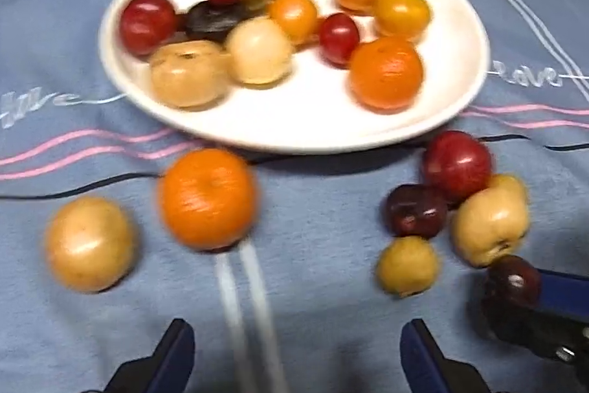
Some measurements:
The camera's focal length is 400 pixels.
Along the image's horizontal, which way should someone push the orange fruit located at (x=207, y=192) to move it toward the olive-yellow round fruit located at (x=88, y=239), left or right?
(A) right
(B) left
Answer:
B
If x runs from the photo's left edge rightward, is the orange fruit located at (x=207, y=192)'s x minus the olive-yellow round fruit located at (x=88, y=239)'s x negative?
(A) yes
(B) no
Answer:
B
